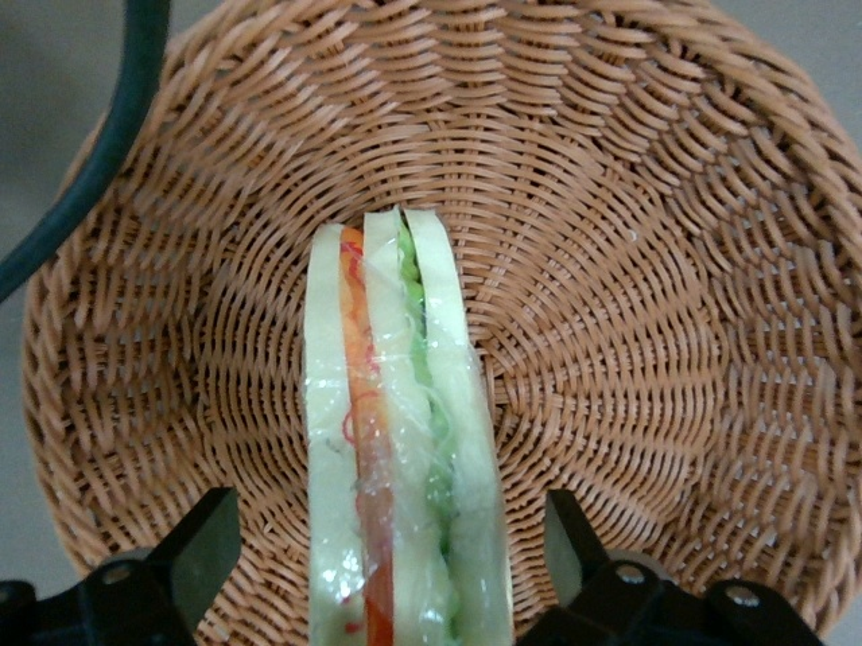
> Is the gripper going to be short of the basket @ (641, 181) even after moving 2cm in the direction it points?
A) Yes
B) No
A) Yes
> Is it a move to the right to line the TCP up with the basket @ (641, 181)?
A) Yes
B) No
A) Yes
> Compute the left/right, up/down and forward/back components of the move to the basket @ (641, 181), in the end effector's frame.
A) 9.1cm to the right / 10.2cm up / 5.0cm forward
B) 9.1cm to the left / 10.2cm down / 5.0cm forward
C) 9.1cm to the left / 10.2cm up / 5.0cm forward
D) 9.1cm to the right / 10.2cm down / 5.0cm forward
A) 9.1cm to the right / 10.2cm up / 5.0cm forward
